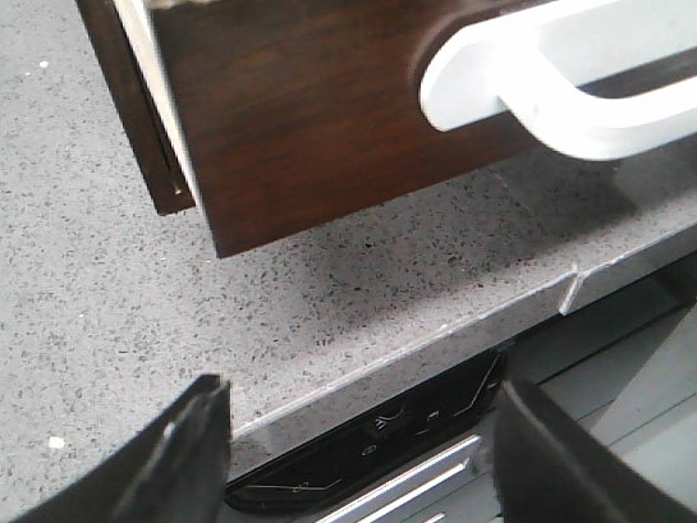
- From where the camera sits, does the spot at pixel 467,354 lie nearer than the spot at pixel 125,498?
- No.
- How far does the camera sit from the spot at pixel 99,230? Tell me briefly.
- About 0.317 m.
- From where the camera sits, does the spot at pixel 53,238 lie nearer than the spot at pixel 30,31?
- Yes.
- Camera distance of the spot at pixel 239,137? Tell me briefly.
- Looks like 0.136 m.
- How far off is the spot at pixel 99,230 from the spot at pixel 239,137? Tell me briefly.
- Best guess: 0.207 m.
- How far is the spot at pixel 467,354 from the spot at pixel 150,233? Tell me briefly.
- Close to 0.168 m.
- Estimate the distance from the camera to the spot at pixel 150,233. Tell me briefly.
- 0.316 m or so.
